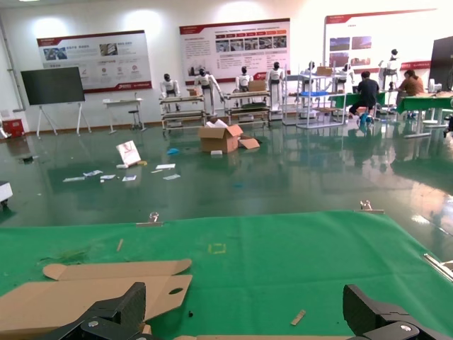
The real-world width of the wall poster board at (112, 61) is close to 1.299 m.
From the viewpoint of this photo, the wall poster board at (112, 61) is 6.634 m away.
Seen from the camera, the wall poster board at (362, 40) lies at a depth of 6.470 m.
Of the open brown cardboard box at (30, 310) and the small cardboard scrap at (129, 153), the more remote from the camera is the small cardboard scrap.
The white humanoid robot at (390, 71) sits 6.546 m from the camera.
